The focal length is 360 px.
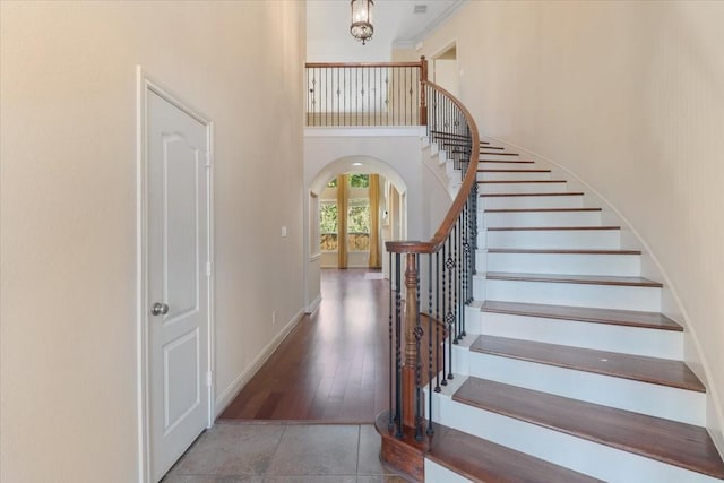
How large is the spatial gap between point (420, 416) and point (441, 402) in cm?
14

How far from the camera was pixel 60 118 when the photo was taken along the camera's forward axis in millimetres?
1271

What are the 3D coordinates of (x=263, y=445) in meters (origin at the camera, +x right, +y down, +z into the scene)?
(-0.60, 1.24, 2.19)

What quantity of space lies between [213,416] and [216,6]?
9.28 ft

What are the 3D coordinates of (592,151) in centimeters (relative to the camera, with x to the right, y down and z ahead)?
(222, -87, 346)

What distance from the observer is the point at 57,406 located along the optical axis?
1263mm

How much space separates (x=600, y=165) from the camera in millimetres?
3330

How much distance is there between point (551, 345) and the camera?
2203 mm

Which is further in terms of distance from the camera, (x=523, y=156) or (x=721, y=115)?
(x=523, y=156)

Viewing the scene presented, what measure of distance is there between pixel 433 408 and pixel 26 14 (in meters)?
2.41

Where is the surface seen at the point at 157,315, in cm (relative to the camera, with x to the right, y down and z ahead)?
(-105, 38, 184)

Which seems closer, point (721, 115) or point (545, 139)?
point (721, 115)

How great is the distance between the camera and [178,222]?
2.05 metres

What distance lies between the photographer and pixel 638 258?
261 cm

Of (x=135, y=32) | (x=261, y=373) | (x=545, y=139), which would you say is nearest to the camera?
(x=135, y=32)

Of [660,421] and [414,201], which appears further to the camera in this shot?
[414,201]

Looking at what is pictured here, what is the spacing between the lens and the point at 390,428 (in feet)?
6.59

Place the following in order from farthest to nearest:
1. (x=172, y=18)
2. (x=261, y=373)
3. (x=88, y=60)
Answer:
(x=261, y=373) → (x=172, y=18) → (x=88, y=60)

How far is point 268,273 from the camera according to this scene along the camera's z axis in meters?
3.73

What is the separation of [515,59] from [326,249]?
8919 mm

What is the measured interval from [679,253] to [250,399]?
302cm

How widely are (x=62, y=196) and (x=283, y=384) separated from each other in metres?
2.26

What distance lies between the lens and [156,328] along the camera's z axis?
6.05 ft
